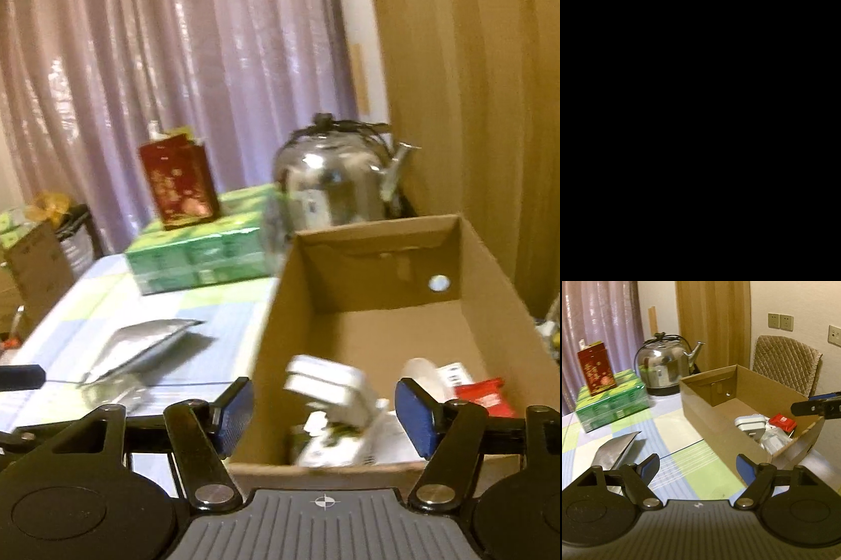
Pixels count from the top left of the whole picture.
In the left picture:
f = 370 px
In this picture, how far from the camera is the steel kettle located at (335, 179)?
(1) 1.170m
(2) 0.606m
(2) 0.606m

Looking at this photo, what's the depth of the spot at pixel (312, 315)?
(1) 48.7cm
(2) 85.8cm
(1) 48.7cm

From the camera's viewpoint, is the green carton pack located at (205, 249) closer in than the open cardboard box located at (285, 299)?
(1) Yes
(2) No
(2) No

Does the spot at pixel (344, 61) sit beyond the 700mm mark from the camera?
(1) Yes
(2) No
(1) Yes

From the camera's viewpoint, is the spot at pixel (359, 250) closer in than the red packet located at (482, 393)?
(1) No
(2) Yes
(1) No

